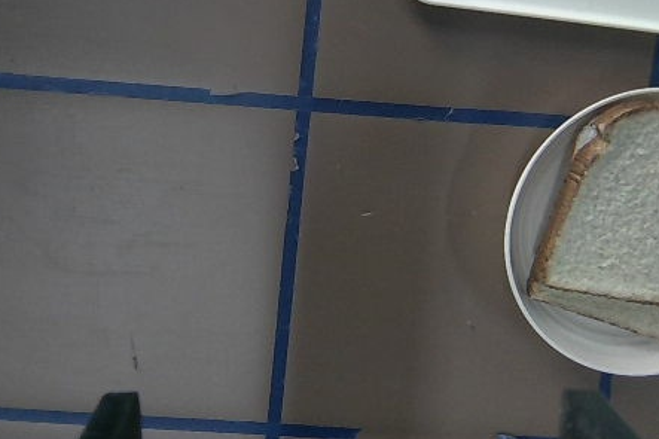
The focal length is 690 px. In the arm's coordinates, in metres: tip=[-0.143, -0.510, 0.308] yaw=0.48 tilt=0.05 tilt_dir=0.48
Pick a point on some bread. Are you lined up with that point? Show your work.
Bread: at (646, 197)
Where the gripper would land: (288, 193)
Gap right in the image ≈ 0.228 m
Gap up in the image ≈ -0.002 m
Image right, in the arm's axes = (cos(yaw), sin(yaw)) = (cos(0.48), sin(0.48)) = (0.887, 0.462)
Image up, in the arm's axes = (-sin(yaw), cos(yaw)) = (-0.462, 0.887)
Move = gap right · image right + gap up · image up = 0.228 · (0.887, 0.462) + (-0.002) · (-0.462, 0.887) = (0.203, 0.104) m
Goal = tip + move = (-0.143, -0.510) + (0.203, 0.104) = (0.060, -0.406) m
Distance to move = √(0.203² + 0.104²) = 0.228 m
Lined up (within 0.02 m)? 0.228 ≥ 0.02, so no
